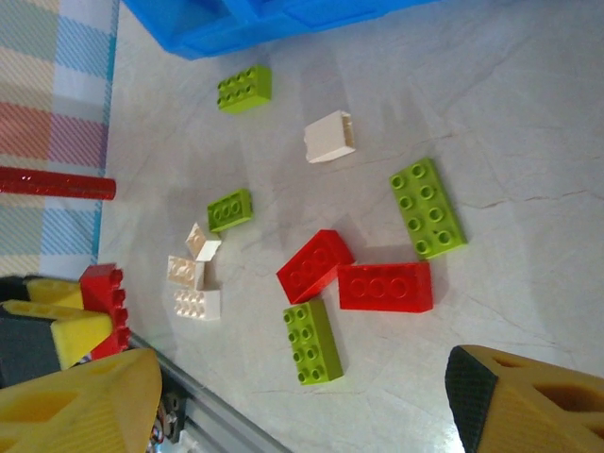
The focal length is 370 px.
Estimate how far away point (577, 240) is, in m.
0.197
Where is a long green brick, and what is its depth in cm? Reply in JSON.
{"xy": [229, 211], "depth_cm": 38.9}
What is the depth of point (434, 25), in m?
0.255
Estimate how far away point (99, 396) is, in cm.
6.7
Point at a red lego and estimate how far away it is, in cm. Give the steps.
Location: (311, 269)
Edge pixels: (299, 251), (328, 283)
Span in pixels = sqrt((328 - 299)^2 + (283 - 251)^2) = 43 px
True span ≈ 3.5 cm
Depth = focal length * true span / span in pixels = 370 * 3.5 / 43 = 30.1 cm
